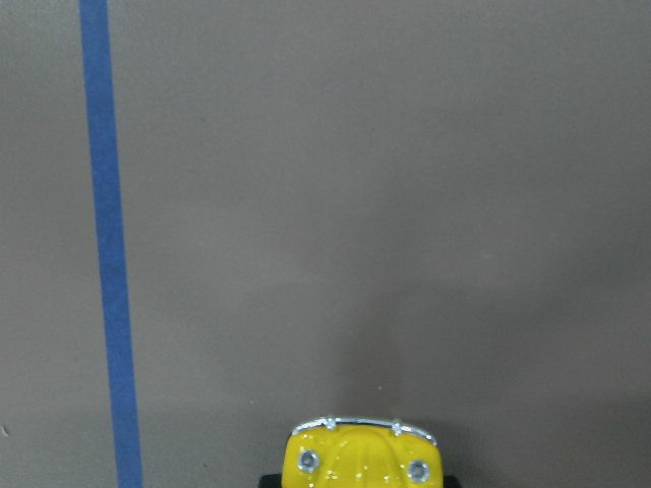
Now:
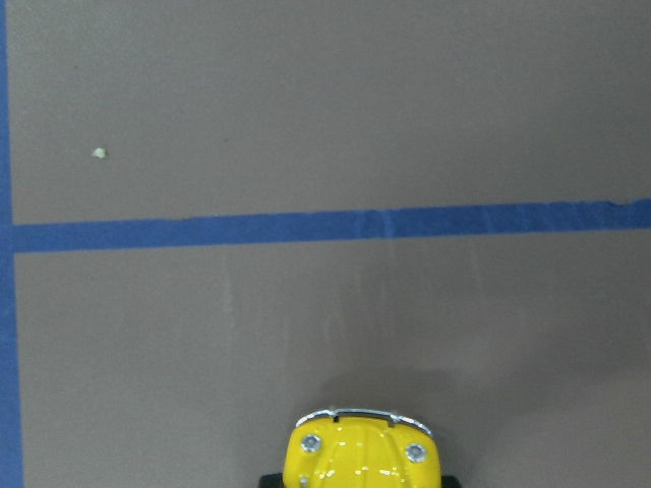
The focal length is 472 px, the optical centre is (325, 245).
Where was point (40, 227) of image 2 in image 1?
out of view
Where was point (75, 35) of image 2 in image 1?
[204, 431]
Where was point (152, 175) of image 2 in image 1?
out of view
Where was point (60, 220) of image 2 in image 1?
out of view
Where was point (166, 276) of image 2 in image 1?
out of view
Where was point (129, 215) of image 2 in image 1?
out of view
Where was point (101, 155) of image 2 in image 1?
out of view
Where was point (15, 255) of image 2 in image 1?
out of view
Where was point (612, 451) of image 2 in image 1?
out of view
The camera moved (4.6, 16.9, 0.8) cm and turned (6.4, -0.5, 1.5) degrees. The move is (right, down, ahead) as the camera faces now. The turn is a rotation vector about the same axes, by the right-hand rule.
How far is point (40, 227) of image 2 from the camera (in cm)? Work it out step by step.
Match in image 1: out of view, so can't triangulate
Depth: about 16.9 cm
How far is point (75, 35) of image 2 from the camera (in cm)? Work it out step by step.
Match in image 1: (204, 431)
Lens distortion: small
Without the rotation = (204, 431) rotated by (-6.4, 0.5, -1.5) degrees = (208, 498)
Disparity in y = 498 - 35 = 463 px
Pixels from centre = 498 - 245 = 253 px
Depth = (focal length * move down - pixels from centre * move ahead) / disparity = (472 * 16.9 - 253 * 0.8) / 463 = (7976.8 - 202.4) / 463 = 7774.4 / 463 = 16.8 cm
